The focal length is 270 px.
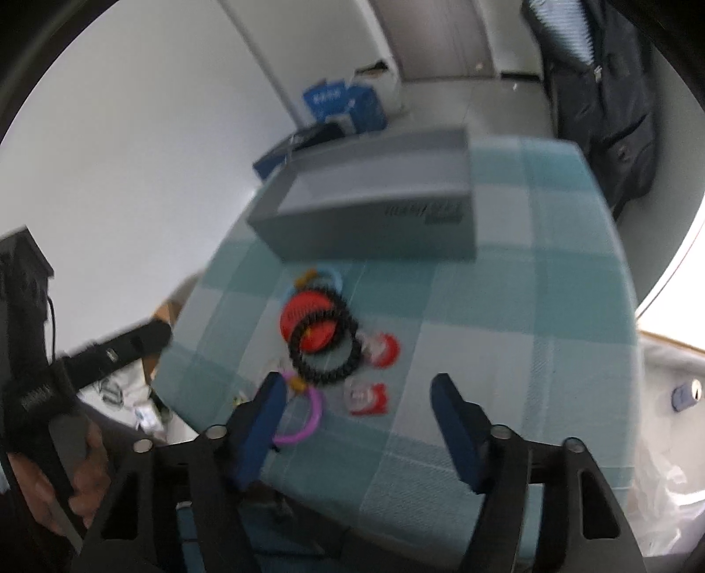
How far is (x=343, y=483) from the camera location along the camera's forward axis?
0.459 feet

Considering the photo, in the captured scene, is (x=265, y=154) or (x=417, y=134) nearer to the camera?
(x=417, y=134)

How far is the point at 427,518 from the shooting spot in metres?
0.11

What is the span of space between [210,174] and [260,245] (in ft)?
2.84

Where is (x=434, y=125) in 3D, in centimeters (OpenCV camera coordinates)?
(38.6, -93.9, 115.2)

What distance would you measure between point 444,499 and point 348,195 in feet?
0.92

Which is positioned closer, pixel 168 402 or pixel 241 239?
pixel 168 402

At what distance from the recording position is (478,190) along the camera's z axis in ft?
0.71

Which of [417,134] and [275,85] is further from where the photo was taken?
[275,85]

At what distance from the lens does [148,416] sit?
0.70 metres

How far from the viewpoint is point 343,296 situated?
0.21m

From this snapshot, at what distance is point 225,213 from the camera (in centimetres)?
96.8

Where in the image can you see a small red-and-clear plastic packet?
(366, 399)

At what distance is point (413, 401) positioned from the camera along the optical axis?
0.15 meters

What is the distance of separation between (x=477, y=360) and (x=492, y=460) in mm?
95

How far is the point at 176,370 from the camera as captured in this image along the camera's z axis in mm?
244

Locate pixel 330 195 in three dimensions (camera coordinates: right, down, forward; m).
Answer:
(-0.033, -0.121, 0.282)

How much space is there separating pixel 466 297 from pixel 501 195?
112 mm
